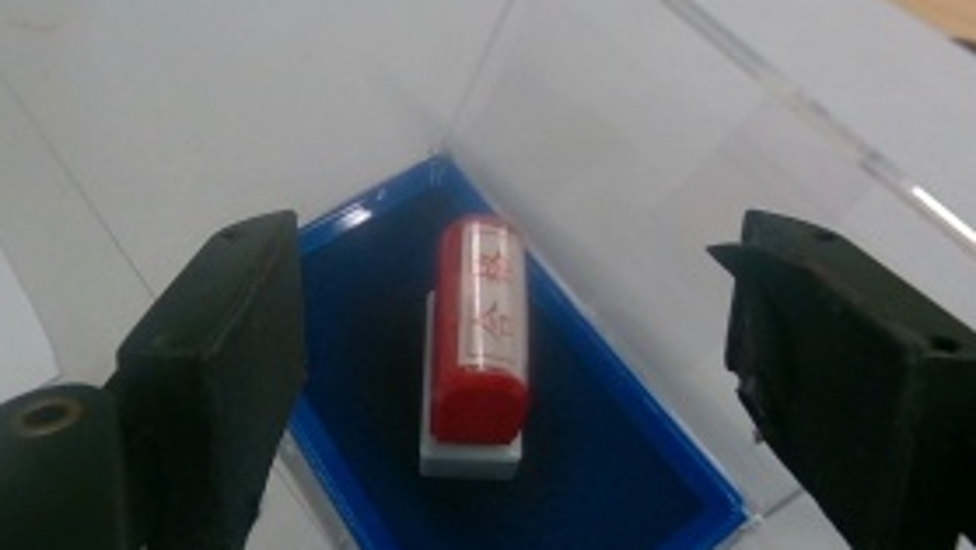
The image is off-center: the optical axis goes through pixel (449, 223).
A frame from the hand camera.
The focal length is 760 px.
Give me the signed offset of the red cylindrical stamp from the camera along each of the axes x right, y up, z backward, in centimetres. [0.6, -3.1, -14.5]
